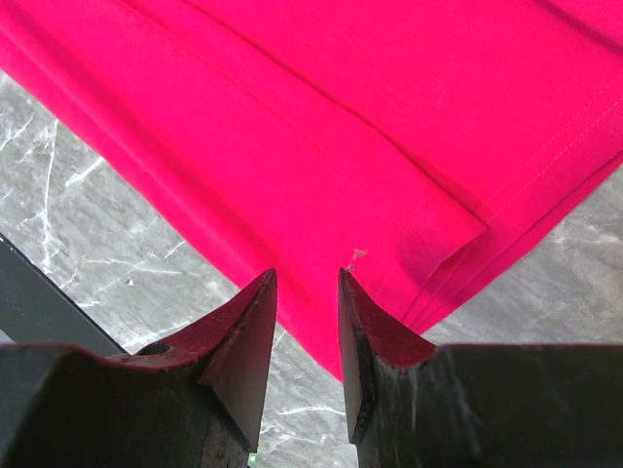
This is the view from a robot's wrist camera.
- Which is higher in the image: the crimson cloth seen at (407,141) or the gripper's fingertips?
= the crimson cloth seen at (407,141)
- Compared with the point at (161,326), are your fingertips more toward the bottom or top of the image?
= top
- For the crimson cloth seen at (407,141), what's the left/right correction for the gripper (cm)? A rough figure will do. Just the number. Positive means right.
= +5
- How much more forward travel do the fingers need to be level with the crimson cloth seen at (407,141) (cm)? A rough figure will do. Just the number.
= 6
